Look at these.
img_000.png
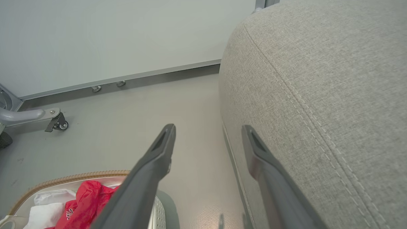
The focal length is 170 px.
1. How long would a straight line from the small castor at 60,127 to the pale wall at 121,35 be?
approx. 0.399 metres
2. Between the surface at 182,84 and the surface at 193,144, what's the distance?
approx. 0.289 metres
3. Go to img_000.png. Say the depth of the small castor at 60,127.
approx. 0.578 metres
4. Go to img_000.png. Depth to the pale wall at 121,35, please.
approx. 0.522 metres
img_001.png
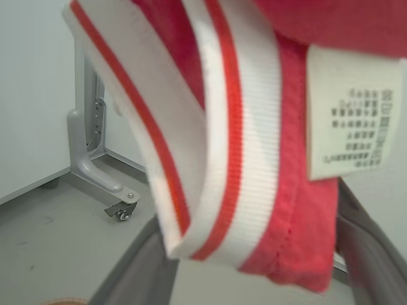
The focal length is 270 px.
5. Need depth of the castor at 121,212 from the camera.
approx. 0.772 metres
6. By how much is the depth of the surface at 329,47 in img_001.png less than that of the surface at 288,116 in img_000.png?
0.093 metres
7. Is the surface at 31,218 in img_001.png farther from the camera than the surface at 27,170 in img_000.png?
yes
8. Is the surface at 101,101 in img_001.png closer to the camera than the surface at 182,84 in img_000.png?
no
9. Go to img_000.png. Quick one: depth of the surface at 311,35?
approx. 0.188 metres
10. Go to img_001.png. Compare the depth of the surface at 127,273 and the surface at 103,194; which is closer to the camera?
the surface at 127,273
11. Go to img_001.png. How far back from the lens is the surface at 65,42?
approx. 0.637 metres
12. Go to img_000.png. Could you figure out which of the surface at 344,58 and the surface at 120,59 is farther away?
the surface at 120,59
